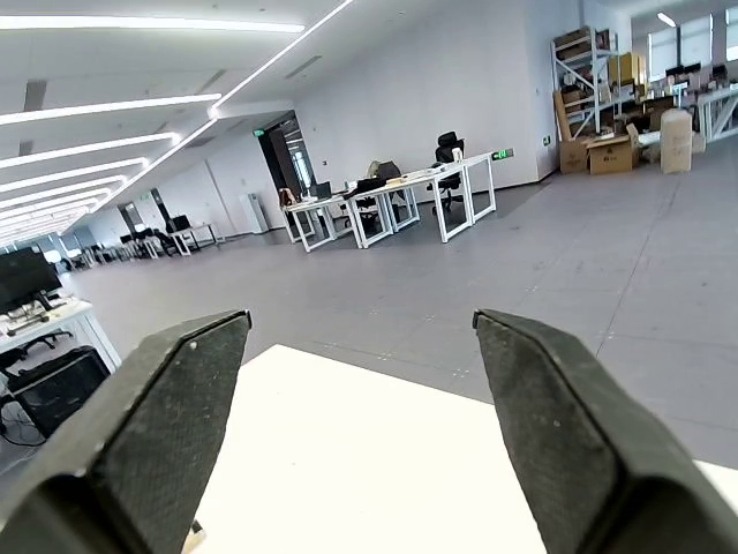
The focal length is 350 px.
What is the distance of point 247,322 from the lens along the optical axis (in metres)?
0.099

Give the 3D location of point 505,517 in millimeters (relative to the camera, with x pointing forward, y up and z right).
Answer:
(287, -178, 115)

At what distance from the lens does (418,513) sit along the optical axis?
1.027ft

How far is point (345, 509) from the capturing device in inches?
13.35

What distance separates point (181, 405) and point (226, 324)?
0.024 meters

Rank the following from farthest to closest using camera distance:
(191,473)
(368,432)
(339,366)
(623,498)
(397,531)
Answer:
1. (339,366)
2. (368,432)
3. (397,531)
4. (191,473)
5. (623,498)

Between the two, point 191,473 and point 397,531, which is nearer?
point 191,473

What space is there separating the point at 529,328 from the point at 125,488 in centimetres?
7.9

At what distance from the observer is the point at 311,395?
20.31 inches

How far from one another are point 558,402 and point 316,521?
34.5cm

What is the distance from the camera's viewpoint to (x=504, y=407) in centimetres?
8.7

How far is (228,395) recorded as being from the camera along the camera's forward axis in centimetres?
8.7

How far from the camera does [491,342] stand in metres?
0.091

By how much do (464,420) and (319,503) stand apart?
0.568 feet

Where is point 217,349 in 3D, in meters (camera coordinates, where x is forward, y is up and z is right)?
(0.081, -0.011, -0.034)

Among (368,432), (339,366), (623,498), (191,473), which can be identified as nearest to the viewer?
(623,498)

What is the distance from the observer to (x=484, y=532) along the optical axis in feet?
0.926

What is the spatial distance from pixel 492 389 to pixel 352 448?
1.138ft

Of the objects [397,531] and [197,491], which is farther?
[397,531]

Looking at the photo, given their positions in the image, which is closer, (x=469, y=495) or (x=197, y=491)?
(x=197, y=491)

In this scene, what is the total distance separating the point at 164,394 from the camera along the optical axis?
0.063m

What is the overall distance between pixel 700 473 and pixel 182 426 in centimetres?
8.2

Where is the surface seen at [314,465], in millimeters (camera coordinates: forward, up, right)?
(398, -188, -57)
